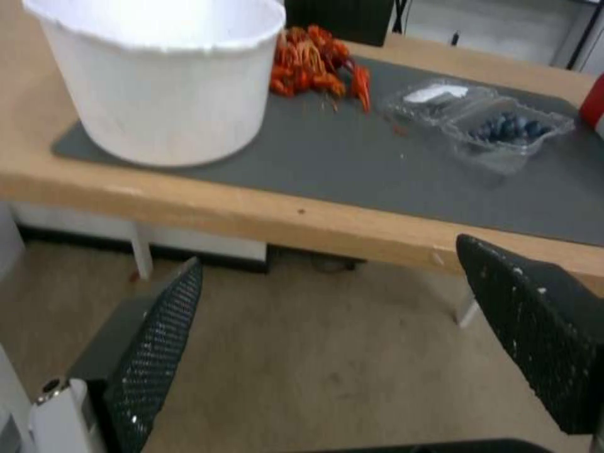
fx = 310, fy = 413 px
From the viewpoint of this shot, is the spot at pixel (564, 400) under 6 inches away? Yes
From the viewpoint of this shot, is the spot at pixel (130, 199) under 22 inches away? Yes
From the viewpoint of this shot, is the spot at pixel (224, 306) under 70 inches away? Yes
From the viewpoint of this shot, is the spot at pixel (396, 275) under 30 inches away? No
From the viewpoint of this shot, is the spot at pixel (392, 338) under 20 inches away? No
From the viewpoint of this shot, is the spot at pixel (584, 268) under 20 inches away? Yes
Tell me the distance from the viewpoint to the spot at pixel (241, 405). Report lengths in inches. Number only. 35.4
Using depth, how far is the spot at pixel (564, 400) from the spot at pixel (392, 338), in inches? Number only. 44.6
